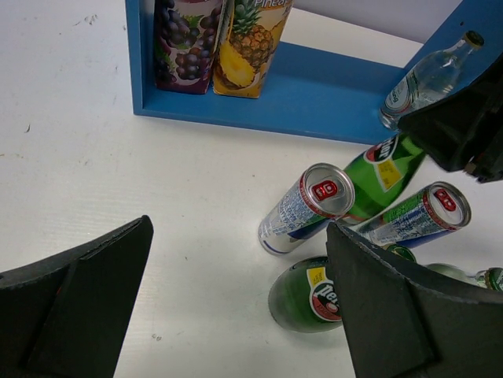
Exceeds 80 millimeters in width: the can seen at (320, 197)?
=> no
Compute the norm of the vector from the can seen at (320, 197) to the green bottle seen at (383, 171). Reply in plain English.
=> I get 92 millimeters.
